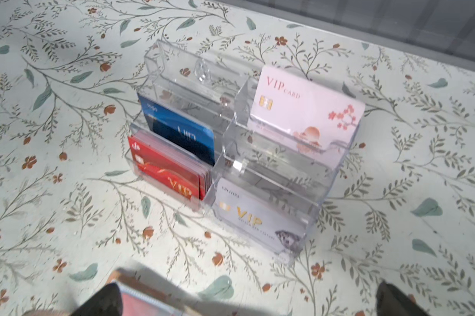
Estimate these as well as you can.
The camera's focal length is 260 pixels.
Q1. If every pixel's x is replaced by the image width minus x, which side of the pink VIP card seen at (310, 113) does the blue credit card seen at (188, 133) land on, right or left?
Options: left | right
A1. right

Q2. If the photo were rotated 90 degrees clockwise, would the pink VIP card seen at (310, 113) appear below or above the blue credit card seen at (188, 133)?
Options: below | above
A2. below

